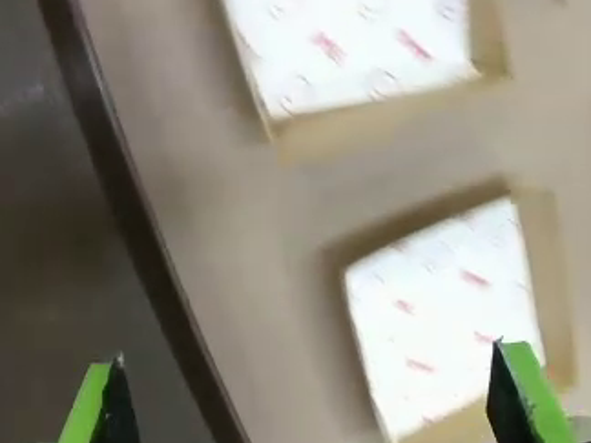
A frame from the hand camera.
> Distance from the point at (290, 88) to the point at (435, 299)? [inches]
Approximately 5.9 in.
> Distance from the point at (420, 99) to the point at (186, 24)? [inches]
Approximately 5.1 in.
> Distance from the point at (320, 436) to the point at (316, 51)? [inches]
Approximately 8.7 in.
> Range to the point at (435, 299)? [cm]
Approximately 37.6 cm.
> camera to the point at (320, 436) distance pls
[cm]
Approximately 38.3 cm.
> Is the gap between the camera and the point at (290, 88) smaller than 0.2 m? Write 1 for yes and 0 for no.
0
